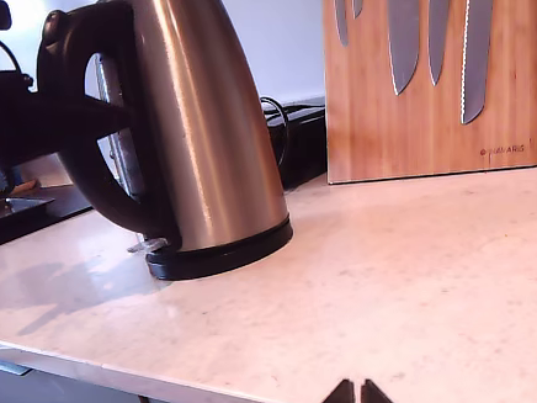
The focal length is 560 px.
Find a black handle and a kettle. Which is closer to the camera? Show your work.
Black handle: pixel (100, 28), depth ~ 43.7 cm
Kettle: pixel (198, 190), depth ~ 49.7 cm
Depths: 43.7 < 49.7
Closer to the camera: black handle
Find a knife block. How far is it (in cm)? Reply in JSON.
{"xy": [384, 134], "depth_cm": 71.9}
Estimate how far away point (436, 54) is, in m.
0.667
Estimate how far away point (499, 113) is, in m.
0.636
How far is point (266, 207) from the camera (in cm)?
54.0
